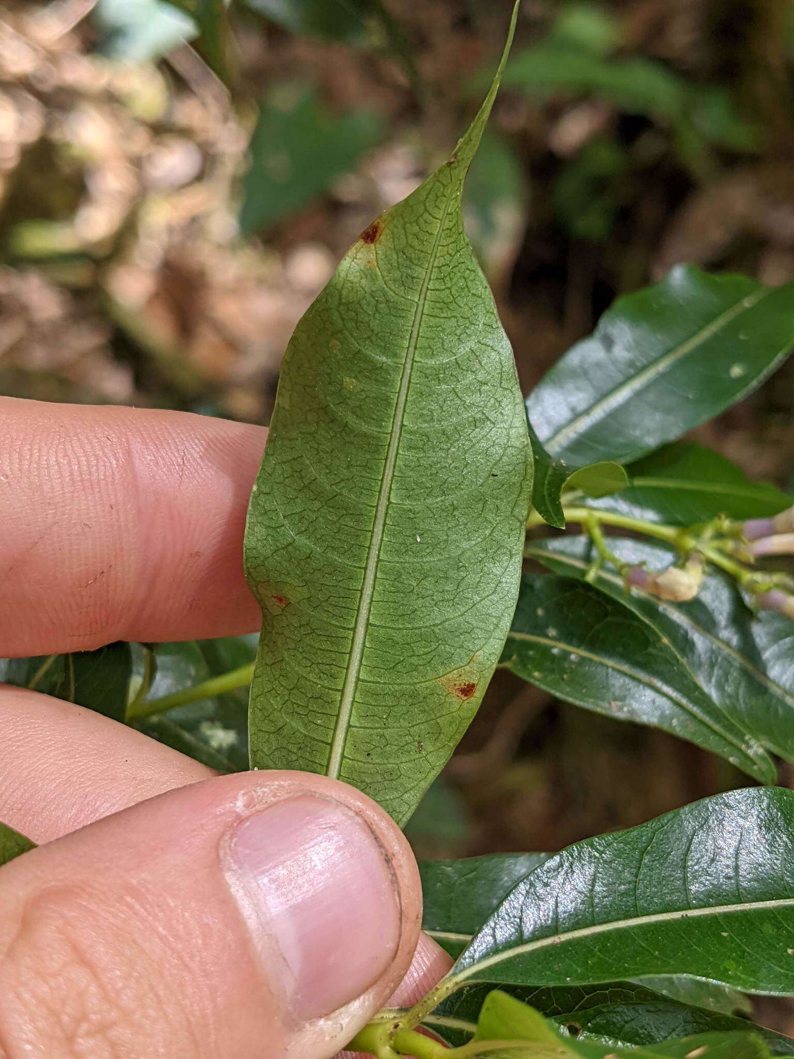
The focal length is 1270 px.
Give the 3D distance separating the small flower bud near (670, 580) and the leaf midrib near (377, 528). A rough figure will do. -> 45 mm
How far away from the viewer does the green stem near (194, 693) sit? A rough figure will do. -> 167 mm
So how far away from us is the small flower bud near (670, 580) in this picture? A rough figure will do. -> 153 mm
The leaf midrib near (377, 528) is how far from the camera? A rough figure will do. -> 126 mm
